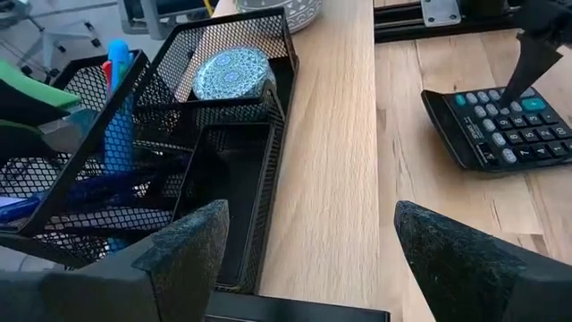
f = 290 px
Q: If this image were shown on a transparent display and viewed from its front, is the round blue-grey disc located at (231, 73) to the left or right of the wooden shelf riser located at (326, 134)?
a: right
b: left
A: b
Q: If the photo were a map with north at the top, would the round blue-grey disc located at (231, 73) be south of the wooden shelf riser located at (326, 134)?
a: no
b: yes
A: a
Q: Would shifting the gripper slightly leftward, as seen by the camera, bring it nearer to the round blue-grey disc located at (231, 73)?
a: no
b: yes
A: b
